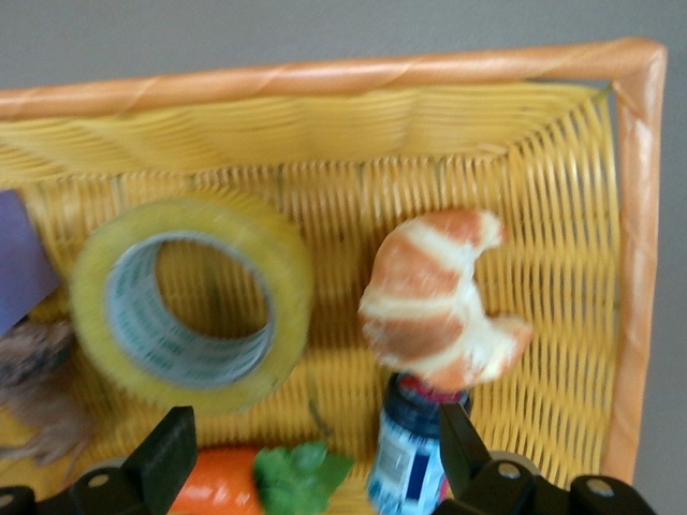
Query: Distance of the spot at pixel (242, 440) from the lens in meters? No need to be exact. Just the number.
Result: 0.27
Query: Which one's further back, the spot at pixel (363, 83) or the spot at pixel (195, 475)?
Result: spot at pixel (195, 475)
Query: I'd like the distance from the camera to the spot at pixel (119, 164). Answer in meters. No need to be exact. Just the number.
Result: 0.21
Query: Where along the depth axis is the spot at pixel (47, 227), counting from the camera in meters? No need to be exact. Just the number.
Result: 0.23
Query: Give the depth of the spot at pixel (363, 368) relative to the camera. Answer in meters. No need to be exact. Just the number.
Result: 0.25
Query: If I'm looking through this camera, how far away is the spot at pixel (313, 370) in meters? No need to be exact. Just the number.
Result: 0.25
